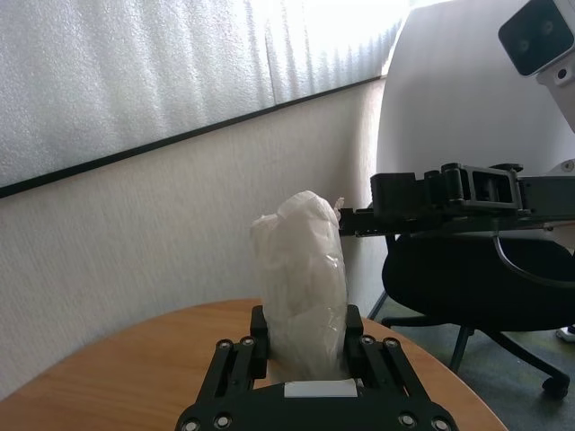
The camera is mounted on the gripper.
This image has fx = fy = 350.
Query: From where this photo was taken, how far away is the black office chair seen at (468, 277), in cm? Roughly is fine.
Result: It's 92 centimetres away.
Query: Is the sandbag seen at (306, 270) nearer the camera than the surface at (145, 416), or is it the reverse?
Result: Going with the sandbag seen at (306, 270).
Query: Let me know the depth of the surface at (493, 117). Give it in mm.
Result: It's roughly 1009 millimetres from the lens.
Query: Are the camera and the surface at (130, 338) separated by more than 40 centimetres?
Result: Yes.
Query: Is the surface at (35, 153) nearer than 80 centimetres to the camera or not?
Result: Yes.
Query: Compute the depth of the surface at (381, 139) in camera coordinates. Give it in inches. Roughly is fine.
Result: Maybe 50 inches.
